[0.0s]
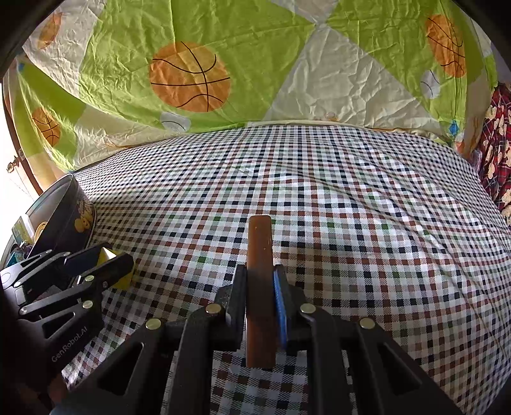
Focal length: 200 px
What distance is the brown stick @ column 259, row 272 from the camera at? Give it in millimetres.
Its depth is about 109 millimetres.
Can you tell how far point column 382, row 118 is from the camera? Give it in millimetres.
Close to 293 millimetres.
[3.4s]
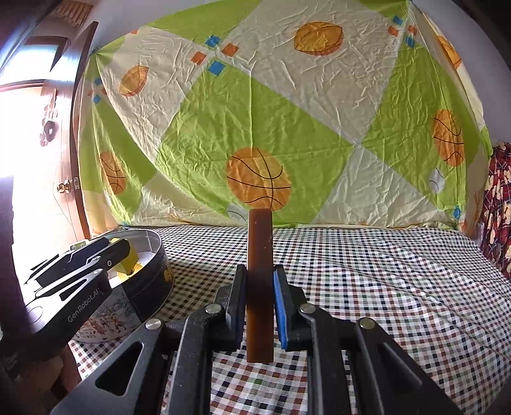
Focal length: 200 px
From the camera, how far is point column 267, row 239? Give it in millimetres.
That's 121 millimetres.
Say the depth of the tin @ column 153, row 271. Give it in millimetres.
Its depth is about 232 millimetres.
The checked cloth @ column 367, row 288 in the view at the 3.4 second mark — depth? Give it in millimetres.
245 millimetres.
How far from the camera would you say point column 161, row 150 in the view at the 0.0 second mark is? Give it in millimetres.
Maybe 340 millimetres.
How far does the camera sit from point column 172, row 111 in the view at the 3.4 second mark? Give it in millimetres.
That's 433 millimetres.
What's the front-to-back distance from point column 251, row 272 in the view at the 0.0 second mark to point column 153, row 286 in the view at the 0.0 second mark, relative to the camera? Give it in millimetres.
35 millimetres behind.
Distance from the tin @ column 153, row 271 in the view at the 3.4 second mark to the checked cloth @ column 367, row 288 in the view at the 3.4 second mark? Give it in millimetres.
Around 304 millimetres, point to point.
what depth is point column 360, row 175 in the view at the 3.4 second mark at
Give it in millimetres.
405 millimetres or so.
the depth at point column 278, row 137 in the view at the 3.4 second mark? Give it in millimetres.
Approximately 415 millimetres.
